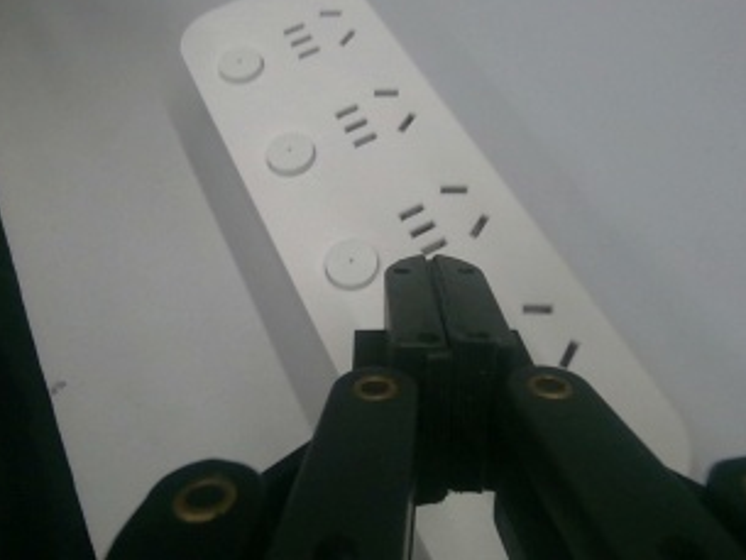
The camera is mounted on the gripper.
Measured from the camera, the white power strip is 0.16 m away.
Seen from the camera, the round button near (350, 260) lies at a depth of 0.15 m.
